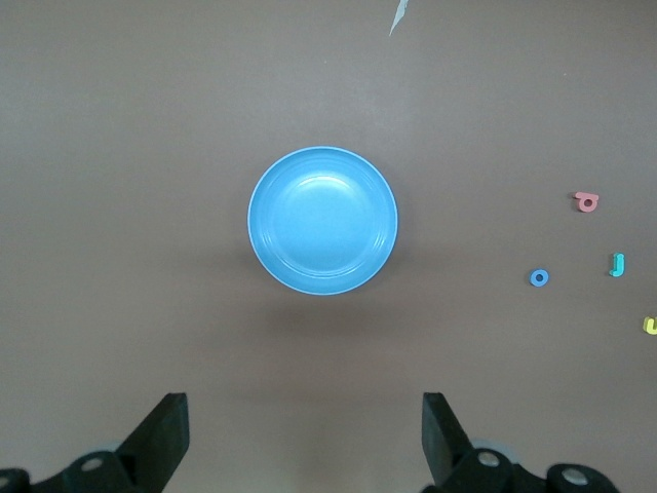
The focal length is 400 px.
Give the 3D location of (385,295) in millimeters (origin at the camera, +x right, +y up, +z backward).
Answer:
(77, -63, -568)

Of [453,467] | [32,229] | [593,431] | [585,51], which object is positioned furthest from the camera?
[593,431]

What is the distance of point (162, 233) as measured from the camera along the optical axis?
554mm

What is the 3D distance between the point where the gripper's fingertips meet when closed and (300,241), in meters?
0.39

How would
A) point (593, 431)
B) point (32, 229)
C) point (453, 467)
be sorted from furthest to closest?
point (593, 431) > point (32, 229) > point (453, 467)

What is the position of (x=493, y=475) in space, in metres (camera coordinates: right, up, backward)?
(0.040, -0.056, -0.098)

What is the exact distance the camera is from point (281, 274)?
541 millimetres

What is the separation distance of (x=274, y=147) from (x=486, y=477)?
48.9 cm

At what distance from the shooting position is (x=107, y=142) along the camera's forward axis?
20.91 inches

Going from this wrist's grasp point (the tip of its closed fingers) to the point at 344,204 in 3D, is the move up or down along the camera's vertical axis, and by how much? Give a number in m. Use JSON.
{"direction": "up", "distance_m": 0.124}

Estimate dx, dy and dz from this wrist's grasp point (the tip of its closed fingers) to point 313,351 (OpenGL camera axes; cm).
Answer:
(-1.6, -8.6, -42.0)

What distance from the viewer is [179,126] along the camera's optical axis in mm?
527

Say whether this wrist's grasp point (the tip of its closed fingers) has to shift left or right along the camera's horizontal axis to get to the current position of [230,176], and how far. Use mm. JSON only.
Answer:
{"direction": "left", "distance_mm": 127}

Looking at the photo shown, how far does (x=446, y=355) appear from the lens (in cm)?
58.4

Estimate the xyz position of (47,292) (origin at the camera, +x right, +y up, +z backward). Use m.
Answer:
(-0.411, -0.060, -0.571)

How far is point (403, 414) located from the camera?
60.3 cm

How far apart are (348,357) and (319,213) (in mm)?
218

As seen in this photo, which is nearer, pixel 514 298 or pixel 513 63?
pixel 513 63

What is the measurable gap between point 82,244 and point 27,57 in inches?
9.85

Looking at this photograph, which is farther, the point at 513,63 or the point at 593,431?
the point at 593,431

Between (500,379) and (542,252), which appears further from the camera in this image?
(500,379)

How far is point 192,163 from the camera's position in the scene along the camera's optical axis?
1.757 ft

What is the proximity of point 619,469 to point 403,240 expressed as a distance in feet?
1.65

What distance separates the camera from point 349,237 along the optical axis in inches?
21.41

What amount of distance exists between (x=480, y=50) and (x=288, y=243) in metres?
0.35

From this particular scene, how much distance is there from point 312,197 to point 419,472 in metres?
0.46

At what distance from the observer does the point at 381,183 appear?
20.42 inches
